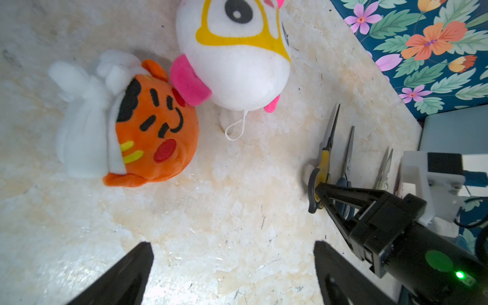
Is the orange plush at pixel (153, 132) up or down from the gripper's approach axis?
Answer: up
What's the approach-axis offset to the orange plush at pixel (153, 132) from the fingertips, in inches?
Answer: 2.1 in
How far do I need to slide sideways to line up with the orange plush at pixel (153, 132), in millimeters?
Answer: 60 mm to the left
